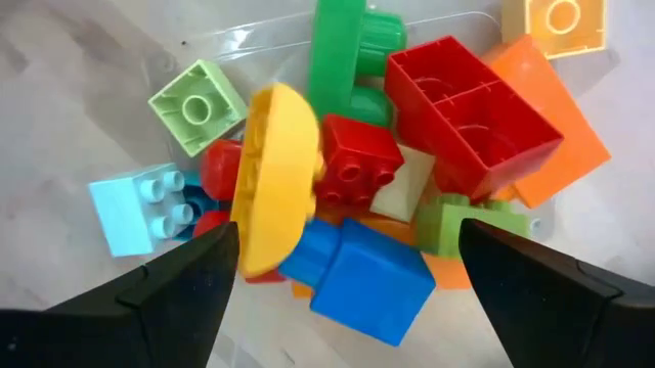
the red block at pixel (467,122) end-to-end length:
3in.
the blue square block at pixel (376,286) depth:
5in.
the lime green block at pixel (199,106)-the red block at pixel (467,122) closer to camera:
The red block.
